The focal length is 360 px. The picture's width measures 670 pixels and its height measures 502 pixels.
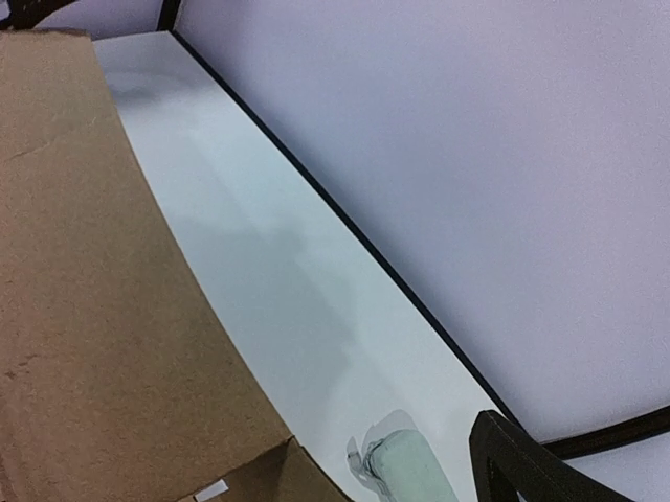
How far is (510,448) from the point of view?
0.232 feet

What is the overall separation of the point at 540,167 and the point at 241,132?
0.451 m

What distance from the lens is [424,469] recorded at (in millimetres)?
337

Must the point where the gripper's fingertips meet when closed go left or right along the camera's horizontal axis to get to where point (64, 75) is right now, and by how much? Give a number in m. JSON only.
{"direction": "left", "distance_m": 0.122}

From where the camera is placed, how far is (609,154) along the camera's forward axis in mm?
303

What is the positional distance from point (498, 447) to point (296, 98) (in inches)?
22.79

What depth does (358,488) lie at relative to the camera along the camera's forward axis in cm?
34.3

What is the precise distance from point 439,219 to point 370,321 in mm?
173

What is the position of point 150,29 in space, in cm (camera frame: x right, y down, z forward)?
(-40.8, -51.5, 65.3)

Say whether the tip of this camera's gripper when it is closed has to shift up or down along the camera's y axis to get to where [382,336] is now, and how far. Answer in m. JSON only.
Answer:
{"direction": "down", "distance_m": 0.063}

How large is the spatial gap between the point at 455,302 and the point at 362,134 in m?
0.291

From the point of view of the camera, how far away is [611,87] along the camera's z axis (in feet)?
0.892

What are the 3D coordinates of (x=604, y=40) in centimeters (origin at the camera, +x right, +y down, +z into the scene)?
(29.7, -22.5, 25.4)

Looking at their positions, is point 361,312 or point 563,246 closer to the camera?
point 563,246

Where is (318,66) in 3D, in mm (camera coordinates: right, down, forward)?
(-11, -287, 506)

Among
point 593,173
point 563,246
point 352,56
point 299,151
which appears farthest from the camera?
point 299,151

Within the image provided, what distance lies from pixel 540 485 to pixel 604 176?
1.310 feet

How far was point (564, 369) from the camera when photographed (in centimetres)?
43.0

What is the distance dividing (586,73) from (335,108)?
14.11 inches

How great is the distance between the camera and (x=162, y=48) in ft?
1.955

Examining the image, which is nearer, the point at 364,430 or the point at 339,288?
the point at 364,430

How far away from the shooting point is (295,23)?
49.4 centimetres

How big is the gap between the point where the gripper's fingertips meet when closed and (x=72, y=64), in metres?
0.194

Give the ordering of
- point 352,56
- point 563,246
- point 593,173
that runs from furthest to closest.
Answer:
point 352,56
point 563,246
point 593,173

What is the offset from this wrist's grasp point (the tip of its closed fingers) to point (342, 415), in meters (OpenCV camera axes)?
(0.019, 0.139, 0.293)

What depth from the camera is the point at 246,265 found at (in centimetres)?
43.5
